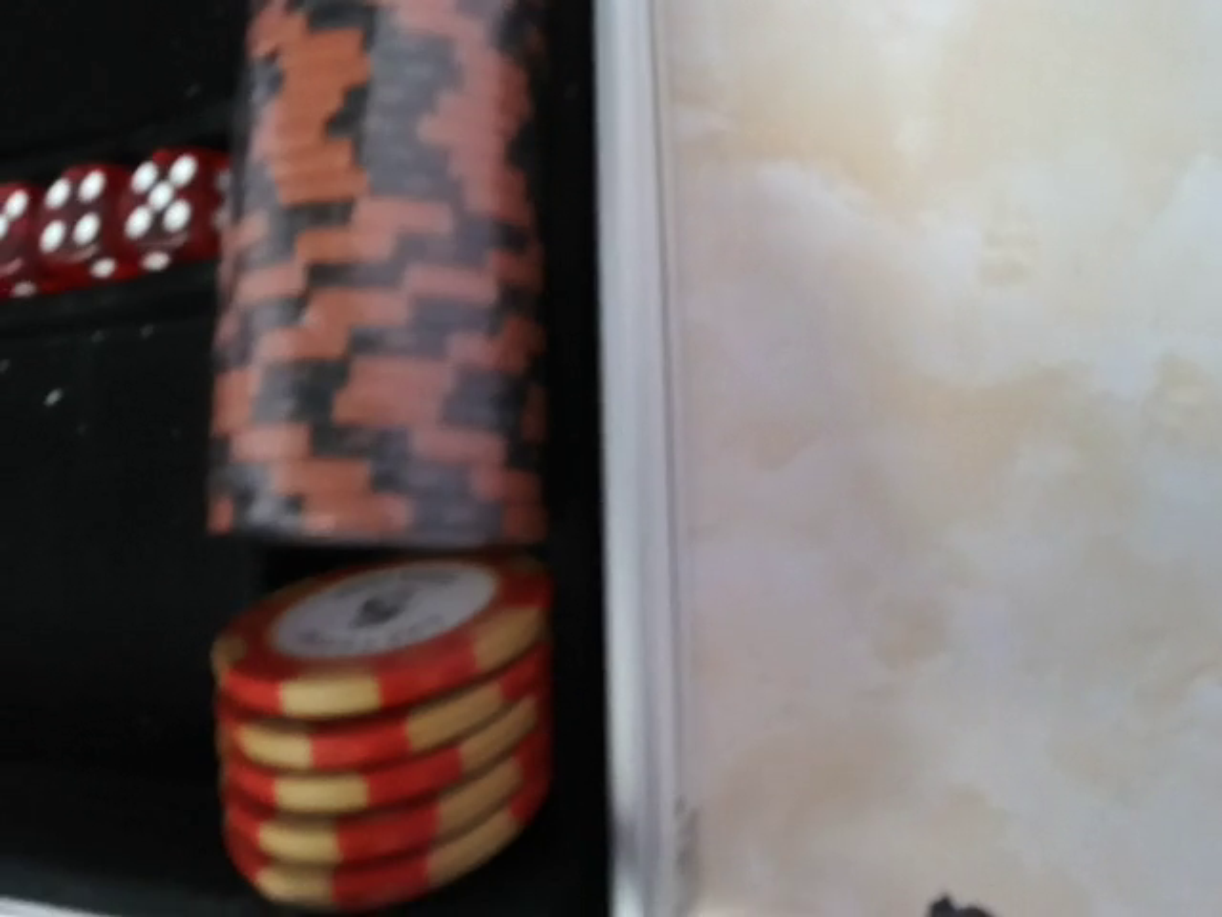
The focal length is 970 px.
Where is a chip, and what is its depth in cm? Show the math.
Location: (388, 635)
Endpoints: (215, 666), (546, 610)
Apparent size = √((546 − 215)² + (666 − 610)²) = 336 px
True size ≈ 3.6 cm
Distance = focal length × true size / apparent size = 970 × 3.6 / 336 = 10.4 cm
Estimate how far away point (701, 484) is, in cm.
12.9
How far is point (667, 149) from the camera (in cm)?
13.7
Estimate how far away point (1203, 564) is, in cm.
11.3
